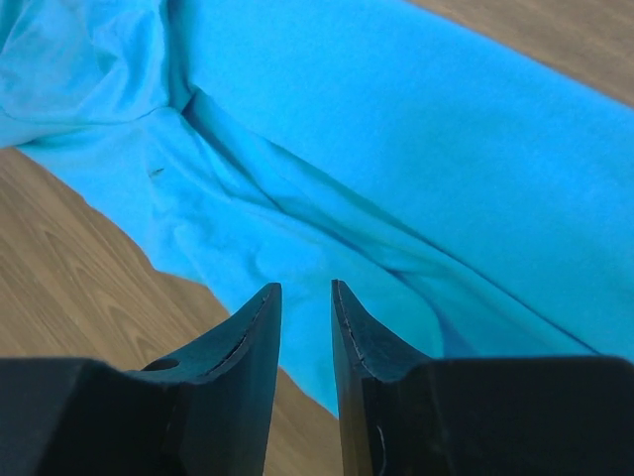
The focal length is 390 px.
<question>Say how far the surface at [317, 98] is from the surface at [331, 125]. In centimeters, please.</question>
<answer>1.6</answer>
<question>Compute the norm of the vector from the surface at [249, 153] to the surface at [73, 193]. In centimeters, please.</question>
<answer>17.2</answer>
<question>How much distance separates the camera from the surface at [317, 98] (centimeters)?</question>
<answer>20.8</answer>
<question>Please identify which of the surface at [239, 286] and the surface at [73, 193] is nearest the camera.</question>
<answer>surface at [239, 286]</answer>
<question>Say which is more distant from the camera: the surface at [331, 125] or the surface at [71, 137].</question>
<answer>surface at [71, 137]</answer>
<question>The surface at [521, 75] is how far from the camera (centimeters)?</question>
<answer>17.2</answer>
